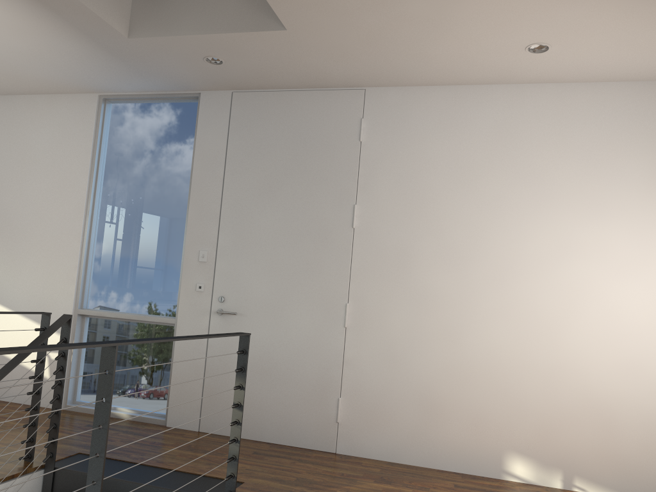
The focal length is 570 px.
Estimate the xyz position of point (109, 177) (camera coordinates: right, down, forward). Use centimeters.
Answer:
(-153, -58, 398)

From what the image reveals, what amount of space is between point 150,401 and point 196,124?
6.11ft

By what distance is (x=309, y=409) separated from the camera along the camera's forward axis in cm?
337

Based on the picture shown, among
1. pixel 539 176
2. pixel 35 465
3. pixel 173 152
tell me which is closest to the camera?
pixel 35 465

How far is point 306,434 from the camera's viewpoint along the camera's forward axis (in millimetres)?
3365

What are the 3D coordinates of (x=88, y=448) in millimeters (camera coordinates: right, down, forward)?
(-1259, 989, 2989)

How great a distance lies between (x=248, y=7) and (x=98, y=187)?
1811 millimetres

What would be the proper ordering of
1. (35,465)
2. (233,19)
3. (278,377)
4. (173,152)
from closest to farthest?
1. (35,465)
2. (233,19)
3. (278,377)
4. (173,152)

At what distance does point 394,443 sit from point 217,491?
1.12m

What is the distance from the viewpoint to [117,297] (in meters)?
3.88

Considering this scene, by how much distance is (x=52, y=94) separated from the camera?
13.4ft

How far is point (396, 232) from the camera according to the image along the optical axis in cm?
334

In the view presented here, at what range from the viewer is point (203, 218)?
3.68 metres

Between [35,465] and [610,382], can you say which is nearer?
[35,465]

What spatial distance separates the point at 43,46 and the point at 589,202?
3199 millimetres

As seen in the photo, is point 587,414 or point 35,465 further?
point 587,414

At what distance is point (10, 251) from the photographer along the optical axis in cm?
406

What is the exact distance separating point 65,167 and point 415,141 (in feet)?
8.07

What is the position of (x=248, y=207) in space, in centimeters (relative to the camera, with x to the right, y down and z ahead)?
(-50, -34, 360)

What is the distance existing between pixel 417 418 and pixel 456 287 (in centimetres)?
77

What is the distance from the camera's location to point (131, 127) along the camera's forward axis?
3.98 metres

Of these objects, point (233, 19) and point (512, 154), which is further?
point (512, 154)

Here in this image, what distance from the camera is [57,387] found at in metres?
2.69
